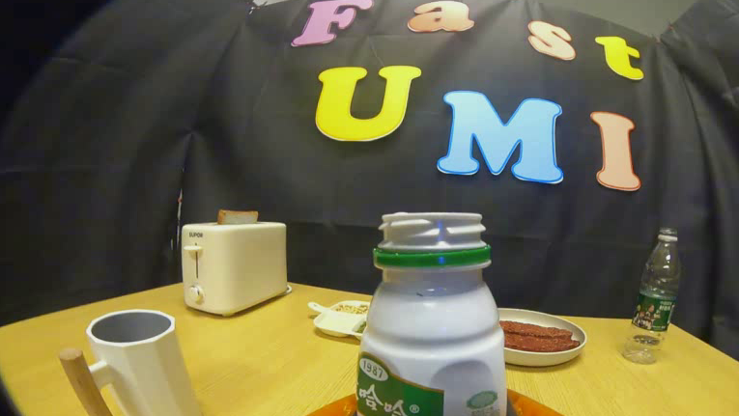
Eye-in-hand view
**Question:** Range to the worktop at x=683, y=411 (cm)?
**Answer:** about 13.3cm

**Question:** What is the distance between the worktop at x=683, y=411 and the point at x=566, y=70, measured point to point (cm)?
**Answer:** about 100.3cm

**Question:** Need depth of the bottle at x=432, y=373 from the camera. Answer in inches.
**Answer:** about 3.0in

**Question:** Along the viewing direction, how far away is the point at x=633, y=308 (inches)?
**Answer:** about 23.3in

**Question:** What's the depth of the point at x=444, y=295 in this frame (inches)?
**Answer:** about 3.4in

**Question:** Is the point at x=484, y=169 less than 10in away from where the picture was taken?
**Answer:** no

